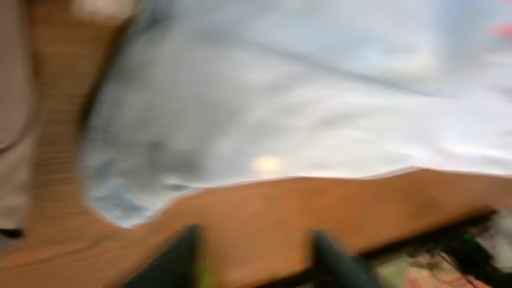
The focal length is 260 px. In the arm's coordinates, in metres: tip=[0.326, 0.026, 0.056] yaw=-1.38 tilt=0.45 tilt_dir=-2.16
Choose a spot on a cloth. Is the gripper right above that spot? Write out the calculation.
Cloth: pixel (262, 90)
Going straight down, the gripper lands at: (215, 123)
Gap right in the image ≈ 0.026 m
Gap up in the image ≈ 0.015 m
Image right, in the arm's axes = (cos(yaw), sin(yaw)) = (cos(-1.38), sin(-1.38)) = (0.190, -0.982)
Image up, in the arm's axes = (-sin(yaw), cos(yaw)) = (0.982, 0.190)
Move = gap right × image right + gap up × image up = 0.026 × (0.190, -0.982) + 0.015 × (0.982, 0.190) = (0.020, -0.023) m
Goal = tip + move = (0.326, 0.026) + (0.020, -0.023) = (0.346, 0.003) m
Distance to move = √(0.020² + (-0.023)²) = 0.030 m
Lined up (within 0.02 m)? 0.030 ≥ 0.02, so no
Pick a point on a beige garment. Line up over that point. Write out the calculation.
Beige garment: pixel (17, 84)
Going straight down, the gripper lands at: (215, 123)
Gap right in the image ≈ -0.062 m
Gap up in the image ≈ 0.048 m
Image right, in the arm's axes = (cos(yaw), sin(yaw)) = (cos(-1.38), sin(-1.38)) = (0.190, -0.982)
Image up, in the arm's axes = (-sin(yaw), cos(yaw)) = (0.982, 0.190)
Move = gap right × image right + gap up × image up = -0.062 × (0.190, -0.982) + 0.048 × (0.982, 0.190) = (0.035, 0.070) m
Goal = tip + move = (0.326, 0.026) + (0.035, 0.070) = (0.361, 0.096) m
Distance to move = √(0.035² + 0.070²) = 0.078 m
Lined up to begin with (within 0.02 m)? 0.078 ≥ 0.02, so no
